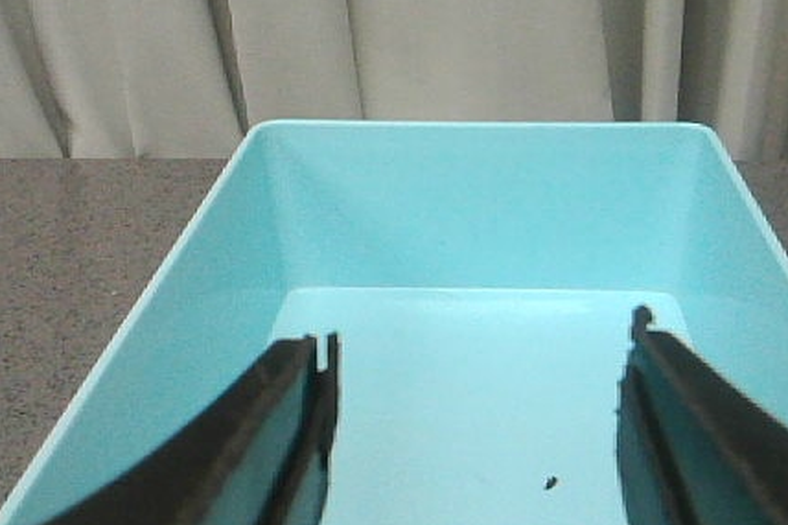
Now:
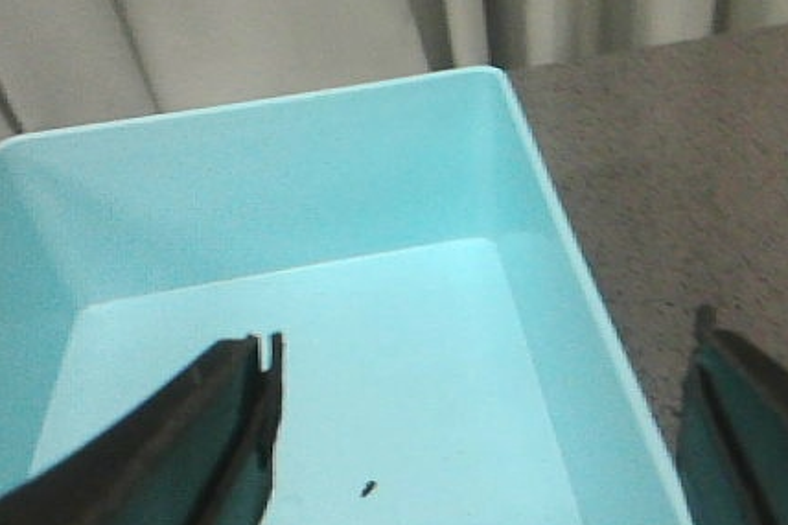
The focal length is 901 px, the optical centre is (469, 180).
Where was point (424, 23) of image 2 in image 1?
[621, 102]
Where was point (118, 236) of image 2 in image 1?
[336, 228]
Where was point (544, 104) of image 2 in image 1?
hidden
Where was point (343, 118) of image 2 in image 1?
[558, 154]
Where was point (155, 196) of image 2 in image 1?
[377, 196]
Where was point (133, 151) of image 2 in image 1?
[369, 151]
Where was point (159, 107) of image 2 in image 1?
hidden
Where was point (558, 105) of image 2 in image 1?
hidden
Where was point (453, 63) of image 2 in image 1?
hidden
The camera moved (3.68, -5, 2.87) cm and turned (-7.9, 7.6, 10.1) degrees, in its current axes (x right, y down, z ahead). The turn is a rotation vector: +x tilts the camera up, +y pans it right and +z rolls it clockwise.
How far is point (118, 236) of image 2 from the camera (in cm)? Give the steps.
In image 1: (336, 228)
Lens distortion: small
With the camera's turn undone = (336, 228) rotated by (7.9, -7.6, -10.1) degrees = (211, 138)
Shift in y = 138 - 236 = -98 px
Pixels from centre = 138 - 180 = -42 px
Depth = (focal length × move down - pixels from centre × move ahead) / shift = (901 × (-5) - (-42) × 2.87) / (-98) = (-4505 - (-120.54)) / (-98) = -4384.46 / (-98) = 44.7 cm
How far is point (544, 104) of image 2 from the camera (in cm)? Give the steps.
In image 1: hidden, so can't triangulate
Depth ≈ 60.5 cm
